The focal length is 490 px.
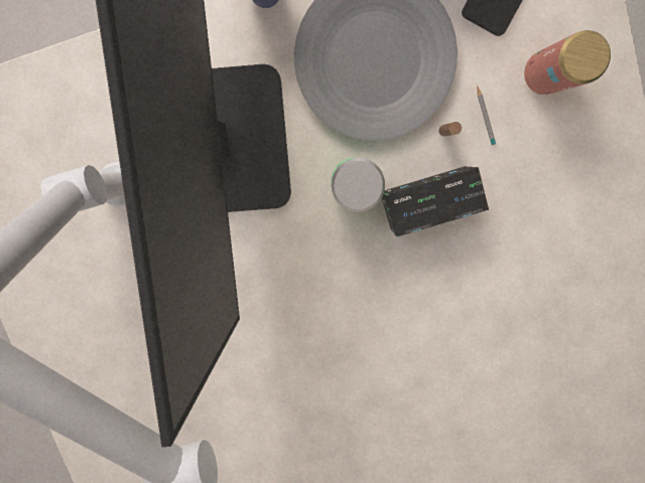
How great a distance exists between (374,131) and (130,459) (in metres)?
0.538

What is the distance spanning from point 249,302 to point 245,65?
0.374m

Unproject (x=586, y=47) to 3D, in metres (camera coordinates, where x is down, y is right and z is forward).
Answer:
(-0.247, 0.335, 0.625)

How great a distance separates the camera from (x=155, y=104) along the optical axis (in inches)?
16.49

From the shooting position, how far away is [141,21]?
40.0cm

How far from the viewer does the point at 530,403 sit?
840 millimetres

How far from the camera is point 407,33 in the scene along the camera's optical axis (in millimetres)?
736

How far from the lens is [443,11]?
715 mm

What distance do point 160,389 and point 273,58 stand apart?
53.8 cm

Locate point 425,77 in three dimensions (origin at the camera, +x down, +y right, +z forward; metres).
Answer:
(-0.247, 0.156, 0.742)

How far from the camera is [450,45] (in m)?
0.724

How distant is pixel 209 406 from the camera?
2.781 ft

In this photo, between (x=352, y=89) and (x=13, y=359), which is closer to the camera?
(x=13, y=359)

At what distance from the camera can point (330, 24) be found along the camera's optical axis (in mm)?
730

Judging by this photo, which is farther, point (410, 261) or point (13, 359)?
point (410, 261)

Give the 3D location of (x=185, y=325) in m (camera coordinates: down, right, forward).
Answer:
(0.078, -0.126, 0.455)

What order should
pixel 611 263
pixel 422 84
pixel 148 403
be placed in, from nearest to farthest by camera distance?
1. pixel 422 84
2. pixel 611 263
3. pixel 148 403

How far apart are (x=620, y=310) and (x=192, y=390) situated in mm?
705

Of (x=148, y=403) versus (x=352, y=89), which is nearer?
(x=352, y=89)

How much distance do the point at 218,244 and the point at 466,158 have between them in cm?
41.2

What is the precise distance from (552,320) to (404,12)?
0.544 m

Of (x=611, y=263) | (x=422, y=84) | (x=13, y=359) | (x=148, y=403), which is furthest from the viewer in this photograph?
(x=148, y=403)

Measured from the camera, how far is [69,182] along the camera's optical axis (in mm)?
595
